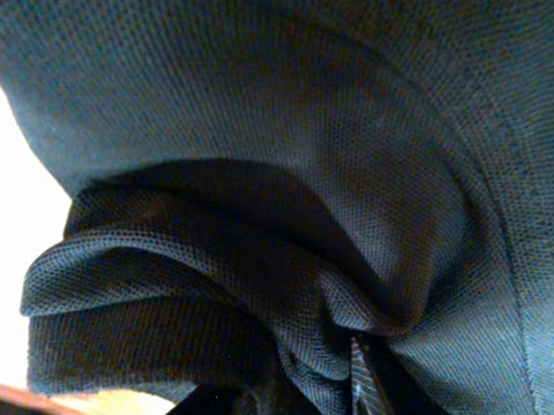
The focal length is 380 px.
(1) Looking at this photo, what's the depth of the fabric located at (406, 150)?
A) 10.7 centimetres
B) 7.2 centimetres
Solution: B
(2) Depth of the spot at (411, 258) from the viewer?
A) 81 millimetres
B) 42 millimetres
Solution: A
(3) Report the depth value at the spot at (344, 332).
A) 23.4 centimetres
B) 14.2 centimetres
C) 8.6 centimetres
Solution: C
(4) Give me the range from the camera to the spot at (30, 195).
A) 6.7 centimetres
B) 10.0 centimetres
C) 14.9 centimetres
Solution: B
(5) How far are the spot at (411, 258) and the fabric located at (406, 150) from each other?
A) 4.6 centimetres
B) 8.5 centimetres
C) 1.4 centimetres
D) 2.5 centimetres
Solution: D
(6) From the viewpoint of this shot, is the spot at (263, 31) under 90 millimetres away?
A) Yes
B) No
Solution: A
